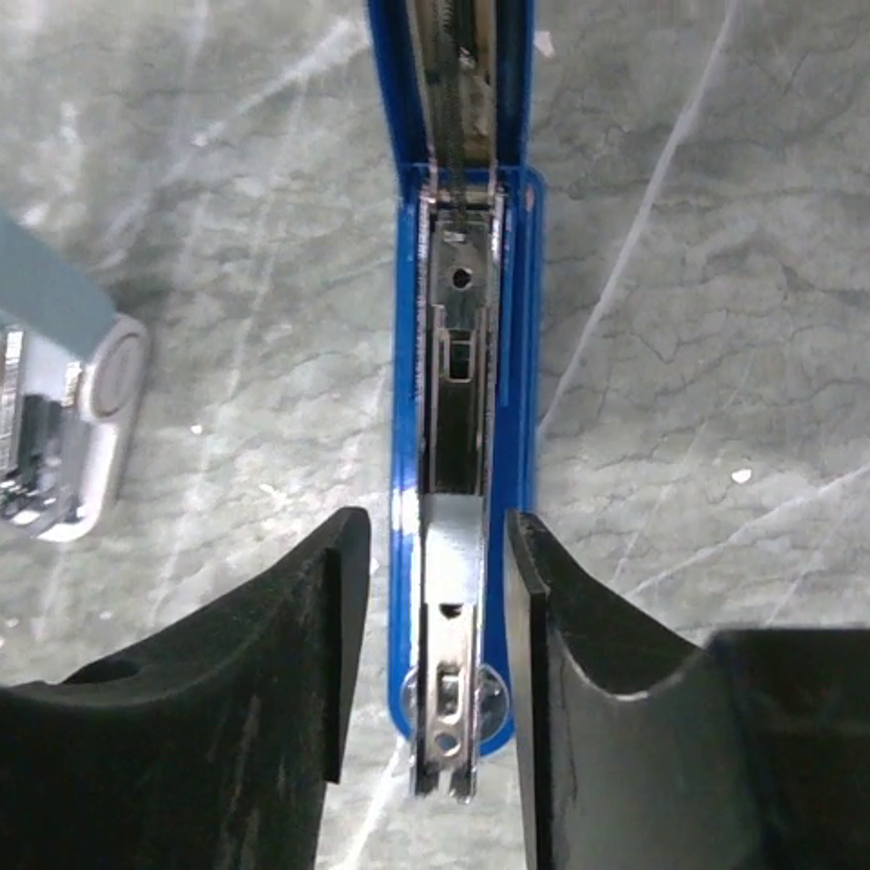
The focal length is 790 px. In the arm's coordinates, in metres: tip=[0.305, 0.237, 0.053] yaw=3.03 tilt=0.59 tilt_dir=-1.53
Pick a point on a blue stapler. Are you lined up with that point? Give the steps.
Blue stapler: pixel (454, 44)
Going straight down, the gripper lands at: (448, 492)
Offset right in the picture ≈ 0.005 m
Offset up in the picture ≈ 0.083 m
Picture right, in the arm's axes = (cos(yaw), sin(yaw)) = (cos(3.03), sin(3.03)) = (-0.994, 0.111)
Picture up, in the arm's axes = (-sin(yaw), cos(yaw)) = (-0.111, -0.994)
Move = offset right × picture right + offset up × picture up = 0.005 × (-0.994, 0.111) + 0.083 × (-0.111, -0.994) = (-0.014, -0.082) m
Goal = tip + move = (0.305, 0.237) + (-0.014, -0.082) = (0.291, 0.155) m
Length of the move = √((-0.014)² + (-0.082)²) = 0.083 m
Lined up (within 0.02 m)? 0.083 ≥ 0.02, so no
